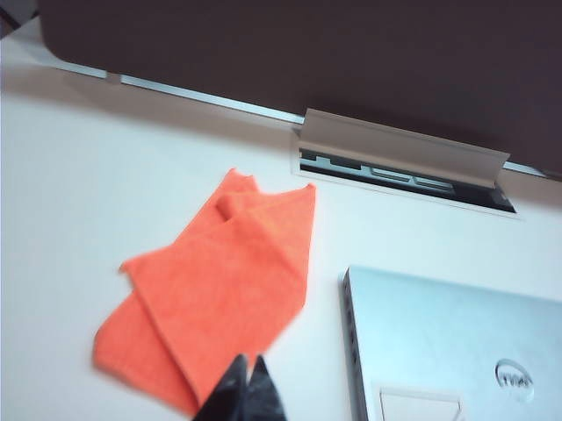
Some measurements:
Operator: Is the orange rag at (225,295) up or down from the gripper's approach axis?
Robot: Go down.
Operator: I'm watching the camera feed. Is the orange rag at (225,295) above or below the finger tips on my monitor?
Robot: The orange rag at (225,295) appears above the finger tips in the frame.
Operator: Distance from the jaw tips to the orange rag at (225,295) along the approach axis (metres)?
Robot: 0.243 metres more.
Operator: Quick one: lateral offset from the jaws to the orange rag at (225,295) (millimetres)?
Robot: For the orange rag at (225,295): 56 millimetres left.
